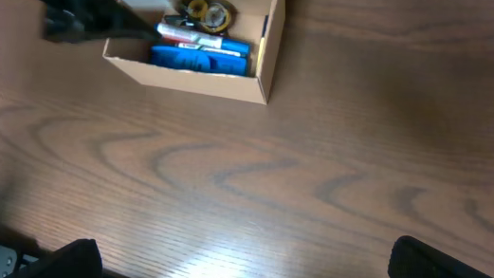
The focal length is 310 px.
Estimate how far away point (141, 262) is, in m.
0.415
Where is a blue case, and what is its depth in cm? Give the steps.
Position in the image: (170, 57)
Endpoints: (151, 54), (247, 68)
Size in pixels = √((247 - 151)² + (68 - 54)²) = 97 px
True size ≈ 14.2 cm
Distance from the camera = focal length × true size / size in pixels = 310 × 14.2 / 97 = 45.4 cm
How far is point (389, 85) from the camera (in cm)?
40.0
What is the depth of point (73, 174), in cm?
45.1
